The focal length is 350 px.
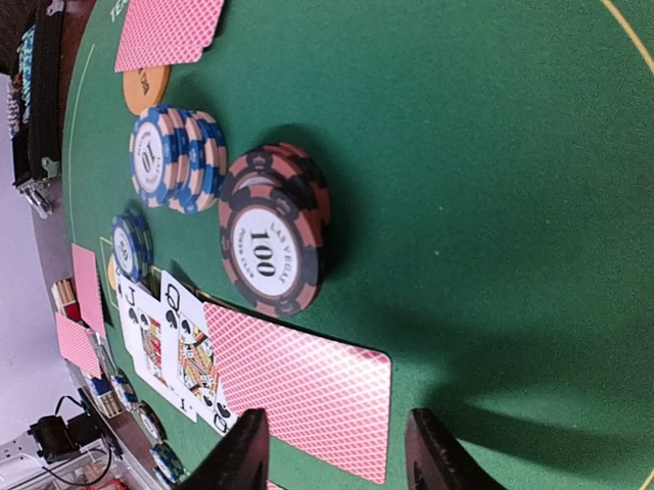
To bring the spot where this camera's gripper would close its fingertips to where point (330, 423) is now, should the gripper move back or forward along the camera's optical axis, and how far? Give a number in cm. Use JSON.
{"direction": "forward", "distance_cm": 2.6}

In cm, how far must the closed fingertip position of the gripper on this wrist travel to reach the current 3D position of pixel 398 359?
2.7

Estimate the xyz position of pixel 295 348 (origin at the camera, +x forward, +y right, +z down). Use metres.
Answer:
(0.117, -0.013, 0.037)

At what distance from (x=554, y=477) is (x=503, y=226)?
0.08 metres

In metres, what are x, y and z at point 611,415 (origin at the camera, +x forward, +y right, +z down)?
(0.061, 0.072, 0.045)

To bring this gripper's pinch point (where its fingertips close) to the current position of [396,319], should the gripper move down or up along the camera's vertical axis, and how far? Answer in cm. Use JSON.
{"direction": "up", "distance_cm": 3.4}

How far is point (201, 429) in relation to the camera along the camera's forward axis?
0.19 meters

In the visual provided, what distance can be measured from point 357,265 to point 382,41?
61 millimetres

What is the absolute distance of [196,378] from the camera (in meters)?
0.17

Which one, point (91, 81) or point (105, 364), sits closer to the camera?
point (91, 81)

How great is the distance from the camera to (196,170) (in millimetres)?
113

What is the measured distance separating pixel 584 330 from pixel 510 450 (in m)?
0.04

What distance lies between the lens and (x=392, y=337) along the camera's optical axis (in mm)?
95

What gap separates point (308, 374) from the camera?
11.7cm

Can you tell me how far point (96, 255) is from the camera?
9.30 inches

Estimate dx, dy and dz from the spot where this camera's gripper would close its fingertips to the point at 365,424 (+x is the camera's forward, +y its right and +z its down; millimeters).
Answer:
(16, 10, 8)

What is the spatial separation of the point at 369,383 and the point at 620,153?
93 millimetres

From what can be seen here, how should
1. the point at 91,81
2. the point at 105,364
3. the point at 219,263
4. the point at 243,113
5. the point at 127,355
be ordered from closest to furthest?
the point at 243,113, the point at 219,263, the point at 91,81, the point at 127,355, the point at 105,364

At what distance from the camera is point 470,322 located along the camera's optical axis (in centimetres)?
8.1

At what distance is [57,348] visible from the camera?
0.62 m

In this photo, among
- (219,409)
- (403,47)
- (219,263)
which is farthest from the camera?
(219,409)

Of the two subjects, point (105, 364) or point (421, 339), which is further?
point (105, 364)

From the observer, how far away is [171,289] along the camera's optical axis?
15.6 cm

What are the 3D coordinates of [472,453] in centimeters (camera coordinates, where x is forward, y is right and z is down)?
(8.7, 4.3, 6.5)

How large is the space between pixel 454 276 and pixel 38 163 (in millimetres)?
382

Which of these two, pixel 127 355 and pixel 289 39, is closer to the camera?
pixel 289 39

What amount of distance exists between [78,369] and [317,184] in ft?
2.29
